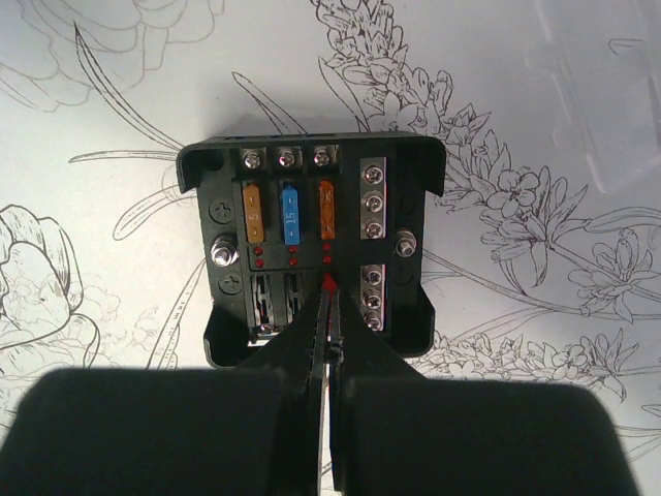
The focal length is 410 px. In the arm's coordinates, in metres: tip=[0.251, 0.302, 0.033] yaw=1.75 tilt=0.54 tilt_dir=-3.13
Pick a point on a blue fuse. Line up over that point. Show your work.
Blue fuse: at (290, 195)
Where the gripper would land: (313, 266)
Gap right in the picture ~ -0.008 m
Gap up in the picture ~ 0.038 m
Picture right, in the arm's axes = (cos(yaw), sin(yaw)) = (cos(1.75), sin(1.75)) = (-0.178, 0.984)
Picture up, in the arm's axes = (-sin(yaw), cos(yaw)) = (-0.984, -0.178)
Move = gap right * picture right + gap up * picture up = -0.008 * (-0.178, 0.984) + 0.038 * (-0.984, -0.178) = (-0.036, -0.015) m
Goal = tip + move = (0.251, 0.302) + (-0.036, -0.015) = (0.215, 0.287) m
Length of the move = sqrt((-0.036)**2 + (-0.015)**2) = 0.039 m
Already lined up (within 0.02 m)? 0.039 >= 0.02, so no
